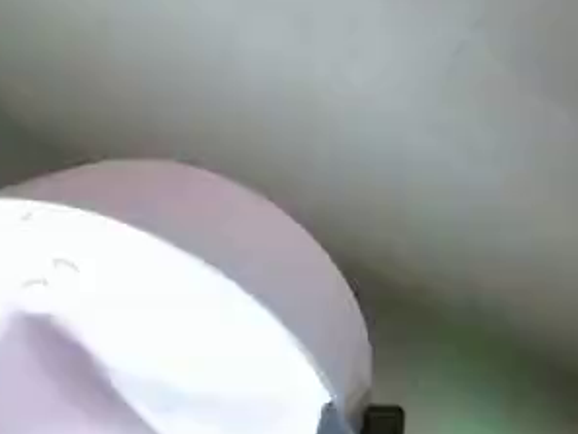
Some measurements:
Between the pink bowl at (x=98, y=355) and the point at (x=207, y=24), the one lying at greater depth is the point at (x=207, y=24).
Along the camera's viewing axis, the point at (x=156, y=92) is 36 centimetres out.
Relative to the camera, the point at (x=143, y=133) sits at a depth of 38 centimetres.
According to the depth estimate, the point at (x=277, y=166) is 39 centimetres from the camera.
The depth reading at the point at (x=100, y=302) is 20 centimetres.
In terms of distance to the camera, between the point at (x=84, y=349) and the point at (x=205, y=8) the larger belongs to the point at (x=205, y=8).
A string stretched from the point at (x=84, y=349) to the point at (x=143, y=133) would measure 19 centimetres.
